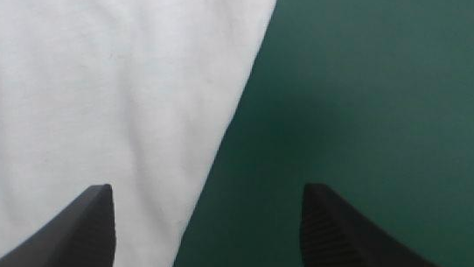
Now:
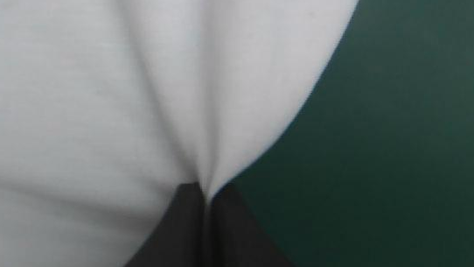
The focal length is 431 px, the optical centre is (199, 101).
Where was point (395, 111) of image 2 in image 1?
out of view
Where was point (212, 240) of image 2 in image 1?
on the gripper
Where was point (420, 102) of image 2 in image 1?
out of view
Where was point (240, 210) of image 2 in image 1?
on the gripper
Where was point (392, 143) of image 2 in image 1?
out of view
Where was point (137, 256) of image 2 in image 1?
on the gripper
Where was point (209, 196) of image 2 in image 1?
on the gripper
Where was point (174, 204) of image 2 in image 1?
on the gripper
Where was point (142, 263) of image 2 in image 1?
on the gripper
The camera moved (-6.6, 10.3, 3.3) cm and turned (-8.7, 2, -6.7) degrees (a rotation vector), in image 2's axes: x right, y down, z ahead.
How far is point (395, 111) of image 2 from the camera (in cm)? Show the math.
In image 1: out of view, so can't triangulate
Depth ≈ 19.0 cm
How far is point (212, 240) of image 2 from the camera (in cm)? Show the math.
In image 1: it moves with the camera, so can't triangulate
Depth ≈ 11.0 cm
